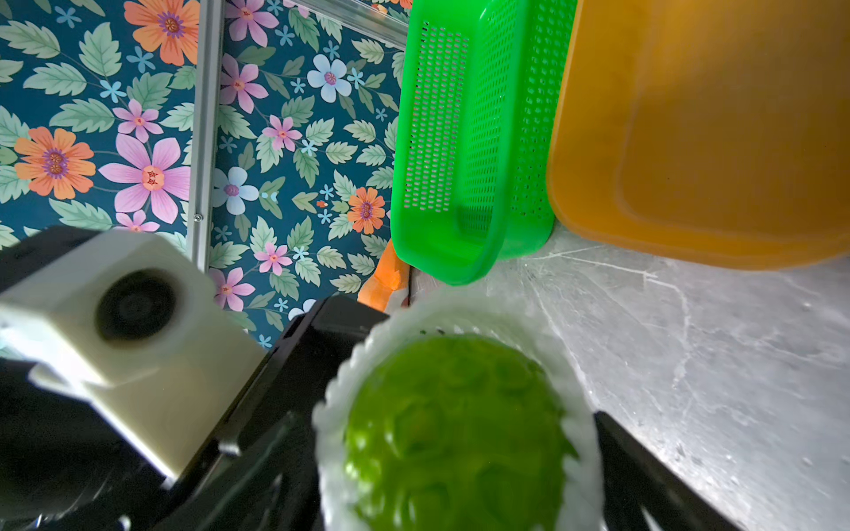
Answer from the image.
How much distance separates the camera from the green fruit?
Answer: about 6.4 centimetres
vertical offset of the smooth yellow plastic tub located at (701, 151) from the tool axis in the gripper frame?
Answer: up by 6.0 centimetres
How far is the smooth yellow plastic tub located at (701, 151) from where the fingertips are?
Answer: about 22.4 centimetres
